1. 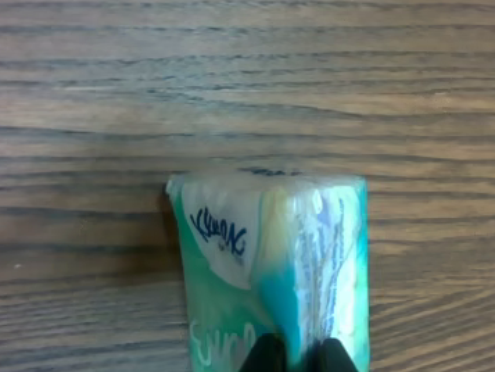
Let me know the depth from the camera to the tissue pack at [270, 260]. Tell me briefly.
9.2 cm from the camera.
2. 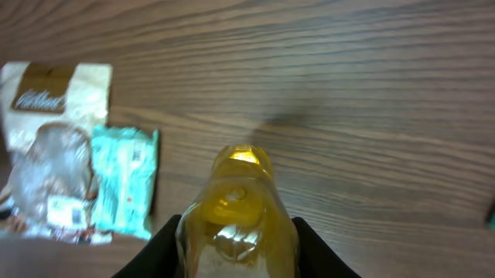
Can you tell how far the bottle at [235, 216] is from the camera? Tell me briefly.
It's roughly 7.3 cm from the lens.
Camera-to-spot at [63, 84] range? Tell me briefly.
I'd say 28.8 cm.
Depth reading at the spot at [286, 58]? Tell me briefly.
The depth is 24.7 cm.
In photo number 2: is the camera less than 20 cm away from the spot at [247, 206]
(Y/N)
Y.
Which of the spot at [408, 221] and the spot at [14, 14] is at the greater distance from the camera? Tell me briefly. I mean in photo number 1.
That would be the spot at [408, 221].
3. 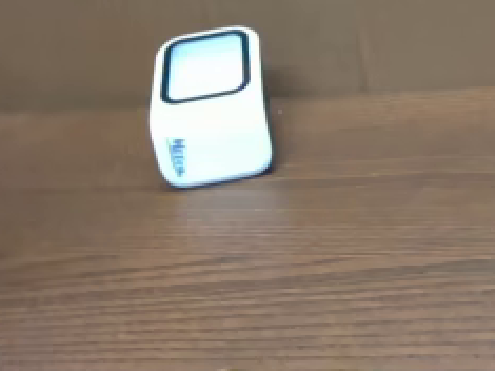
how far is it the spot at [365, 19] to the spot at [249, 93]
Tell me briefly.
It comes to 15.2 cm.
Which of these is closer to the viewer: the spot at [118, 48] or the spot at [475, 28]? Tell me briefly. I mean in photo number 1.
The spot at [118, 48] is in front.
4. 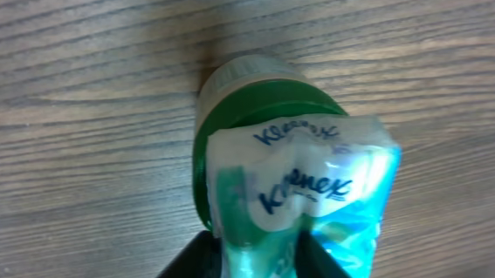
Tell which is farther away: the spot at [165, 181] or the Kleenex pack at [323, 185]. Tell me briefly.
Looks like the spot at [165, 181].
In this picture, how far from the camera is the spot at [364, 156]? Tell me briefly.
About 7.4 cm from the camera.
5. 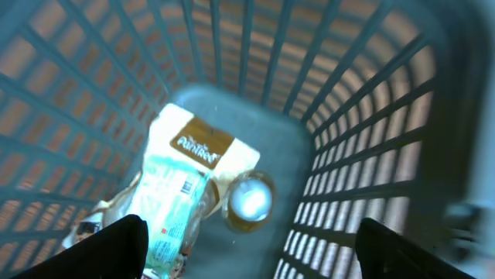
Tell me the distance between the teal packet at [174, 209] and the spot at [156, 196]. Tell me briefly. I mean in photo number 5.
I'd say 2.7 cm.
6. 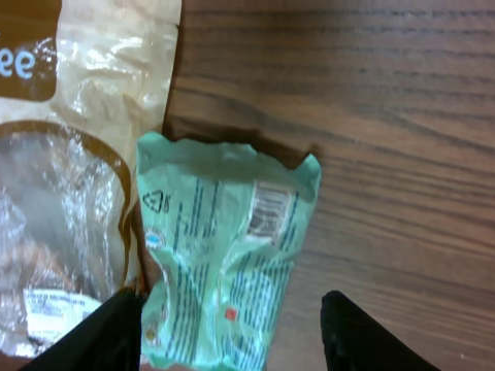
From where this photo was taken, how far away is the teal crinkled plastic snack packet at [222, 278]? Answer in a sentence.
The teal crinkled plastic snack packet at [222, 278] sits about 15.5 cm away.
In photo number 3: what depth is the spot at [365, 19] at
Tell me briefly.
60.5 cm or so.
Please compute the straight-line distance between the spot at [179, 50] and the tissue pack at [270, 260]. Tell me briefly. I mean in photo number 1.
Looks like 7.6 cm.
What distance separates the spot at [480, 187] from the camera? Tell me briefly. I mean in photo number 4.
Around 23.0 cm.
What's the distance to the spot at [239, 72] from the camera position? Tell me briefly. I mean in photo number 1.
I'd say 14.2 cm.
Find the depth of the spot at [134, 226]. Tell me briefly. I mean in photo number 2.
Somewhere near 28.8 cm.
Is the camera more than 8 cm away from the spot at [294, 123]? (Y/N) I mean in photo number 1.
Y.
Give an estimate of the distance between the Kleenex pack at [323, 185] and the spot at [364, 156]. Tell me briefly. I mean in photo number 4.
1.3 cm or so.
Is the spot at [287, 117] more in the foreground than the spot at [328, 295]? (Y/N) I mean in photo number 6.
N.
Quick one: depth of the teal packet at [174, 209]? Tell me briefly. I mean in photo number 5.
Estimated at 29.1 cm.
